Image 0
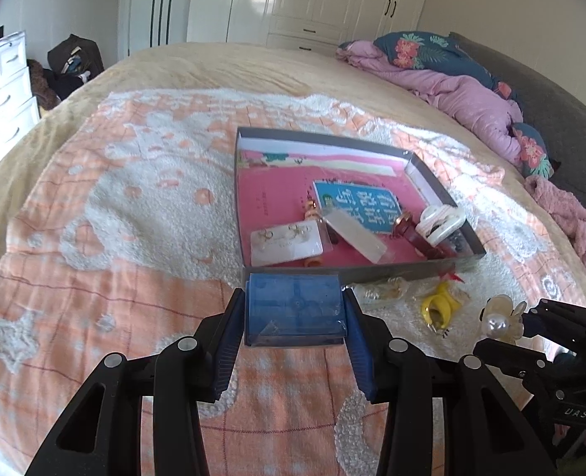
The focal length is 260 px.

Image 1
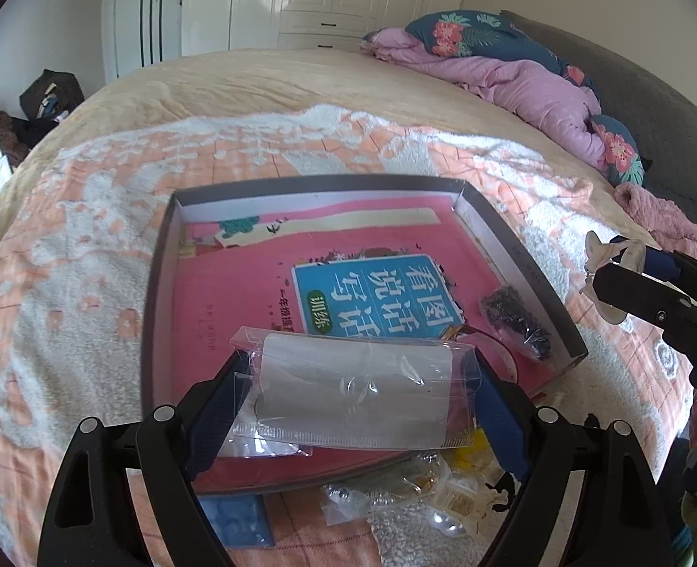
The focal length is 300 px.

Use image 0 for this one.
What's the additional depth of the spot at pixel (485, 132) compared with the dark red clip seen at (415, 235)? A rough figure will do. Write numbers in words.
fifty-seven centimetres
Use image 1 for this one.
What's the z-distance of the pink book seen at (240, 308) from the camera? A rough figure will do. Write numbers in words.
twenty centimetres
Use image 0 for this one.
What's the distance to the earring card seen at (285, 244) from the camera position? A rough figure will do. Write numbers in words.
twenty-three centimetres
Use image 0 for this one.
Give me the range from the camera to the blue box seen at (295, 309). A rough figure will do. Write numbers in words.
ten centimetres
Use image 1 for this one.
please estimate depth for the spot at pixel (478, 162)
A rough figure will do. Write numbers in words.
thirty-nine centimetres
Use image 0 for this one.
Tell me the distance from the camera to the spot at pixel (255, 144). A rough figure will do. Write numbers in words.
thirty-four centimetres
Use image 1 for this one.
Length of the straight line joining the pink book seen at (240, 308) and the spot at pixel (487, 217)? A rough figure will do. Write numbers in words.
twenty-five centimetres
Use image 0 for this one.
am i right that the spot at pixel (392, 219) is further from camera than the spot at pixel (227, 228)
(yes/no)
yes
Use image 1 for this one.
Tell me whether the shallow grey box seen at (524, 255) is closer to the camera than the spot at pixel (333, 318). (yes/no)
no
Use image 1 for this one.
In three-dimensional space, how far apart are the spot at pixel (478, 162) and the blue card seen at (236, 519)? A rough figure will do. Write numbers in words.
forty-eight centimetres
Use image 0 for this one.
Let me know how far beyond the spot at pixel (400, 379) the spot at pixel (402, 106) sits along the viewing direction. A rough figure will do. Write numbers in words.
seventy-four centimetres
